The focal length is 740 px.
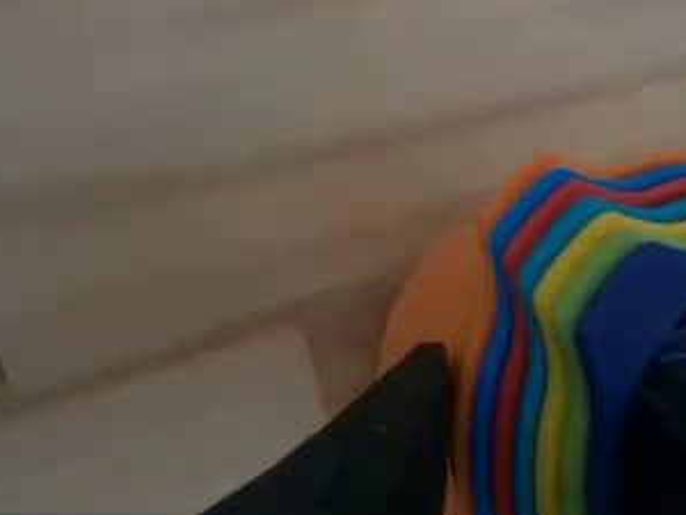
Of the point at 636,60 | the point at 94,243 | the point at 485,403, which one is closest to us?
the point at 485,403

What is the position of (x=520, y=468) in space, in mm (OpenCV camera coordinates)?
(22, 26, 89)

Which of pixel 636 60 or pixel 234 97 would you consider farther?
pixel 636 60

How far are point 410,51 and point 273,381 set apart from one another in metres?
0.074

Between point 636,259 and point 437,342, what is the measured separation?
3.4 centimetres

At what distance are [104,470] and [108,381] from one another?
16 mm

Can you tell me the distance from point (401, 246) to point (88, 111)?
6.4 centimetres

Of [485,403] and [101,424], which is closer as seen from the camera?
[485,403]

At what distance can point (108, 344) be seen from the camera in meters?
0.143

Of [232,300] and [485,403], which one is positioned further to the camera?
[232,300]

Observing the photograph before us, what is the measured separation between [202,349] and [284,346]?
1.6 centimetres

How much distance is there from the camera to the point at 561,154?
0.167 m

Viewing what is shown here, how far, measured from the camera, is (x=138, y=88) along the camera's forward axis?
143mm

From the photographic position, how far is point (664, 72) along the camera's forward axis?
175mm

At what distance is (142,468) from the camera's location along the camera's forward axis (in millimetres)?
146

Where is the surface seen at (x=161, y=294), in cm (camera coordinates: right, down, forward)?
(-3.3, 0.7, 14.5)

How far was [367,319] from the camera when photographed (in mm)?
156

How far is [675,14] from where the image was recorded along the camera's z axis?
175 millimetres

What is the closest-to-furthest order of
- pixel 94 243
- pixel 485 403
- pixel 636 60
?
pixel 485 403 → pixel 94 243 → pixel 636 60

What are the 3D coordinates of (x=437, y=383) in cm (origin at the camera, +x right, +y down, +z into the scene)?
(1.2, 1.5, 9.0)

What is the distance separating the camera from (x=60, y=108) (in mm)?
140

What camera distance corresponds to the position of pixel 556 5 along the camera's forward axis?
166 millimetres

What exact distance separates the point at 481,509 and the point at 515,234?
0.036 meters
